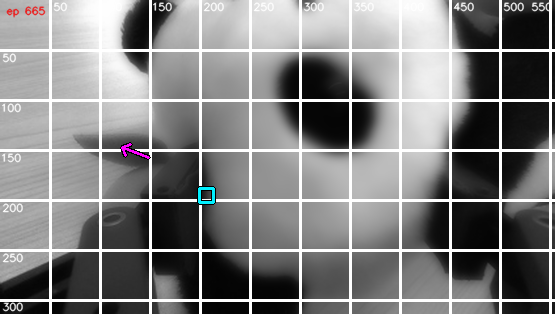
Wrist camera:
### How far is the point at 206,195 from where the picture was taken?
Maybe 8.6 cm.

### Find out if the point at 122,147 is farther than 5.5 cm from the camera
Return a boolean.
true

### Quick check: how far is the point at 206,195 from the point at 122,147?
Close to 5.0 cm.

